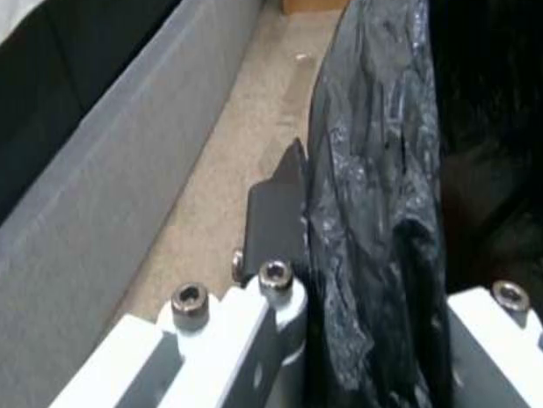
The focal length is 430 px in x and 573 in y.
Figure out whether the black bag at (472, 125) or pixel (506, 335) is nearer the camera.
Pixel (506, 335)
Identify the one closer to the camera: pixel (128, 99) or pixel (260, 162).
Pixel (128, 99)
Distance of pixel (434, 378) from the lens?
About 9.5 cm
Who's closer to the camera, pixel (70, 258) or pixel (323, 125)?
Pixel (323, 125)
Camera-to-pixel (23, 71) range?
About 46.7 cm
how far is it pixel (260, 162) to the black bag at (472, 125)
About 58.2 cm
